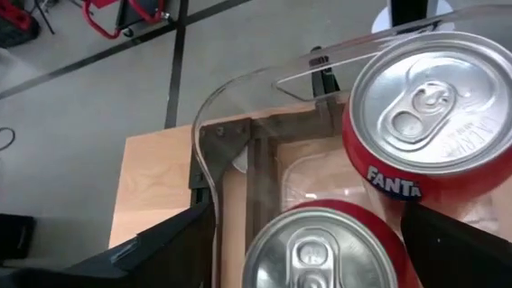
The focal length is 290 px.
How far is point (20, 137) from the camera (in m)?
2.073
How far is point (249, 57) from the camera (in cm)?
139.2
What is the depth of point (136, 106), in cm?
163.0
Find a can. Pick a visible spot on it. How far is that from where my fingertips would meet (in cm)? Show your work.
Where the fingertips would meet: pixel (299, 217), depth ≈ 11.0 cm
Can: pixel (439, 117), depth ≈ 9.7 cm
Forward = object depth − fingertip depth = 9.7 − 11.0 = -1.3 cm
Right of the fingertips ≈ 4.6 cm
Down from the fingertips ≈ -3.5 cm
Straight-line distance = √(forward² + right² + down²) = √((-1.3)² + 4.6² + (-3.5)²) = 5.9 cm
